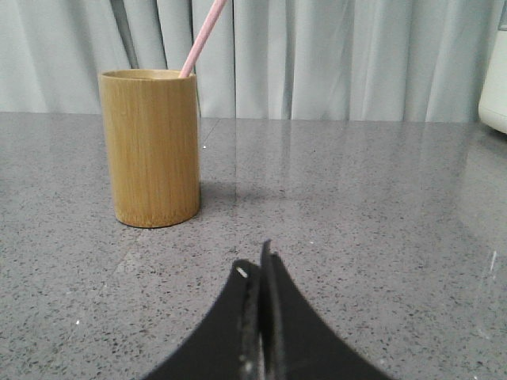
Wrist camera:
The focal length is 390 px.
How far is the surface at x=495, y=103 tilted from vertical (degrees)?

Approximately 5 degrees.

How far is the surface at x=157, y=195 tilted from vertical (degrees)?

Approximately 1 degree.

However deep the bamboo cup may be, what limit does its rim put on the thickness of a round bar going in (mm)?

Approximately 74 mm.

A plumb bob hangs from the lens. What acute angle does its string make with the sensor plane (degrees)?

Approximately 23 degrees.

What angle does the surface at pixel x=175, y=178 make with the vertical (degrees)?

Approximately 1 degree.

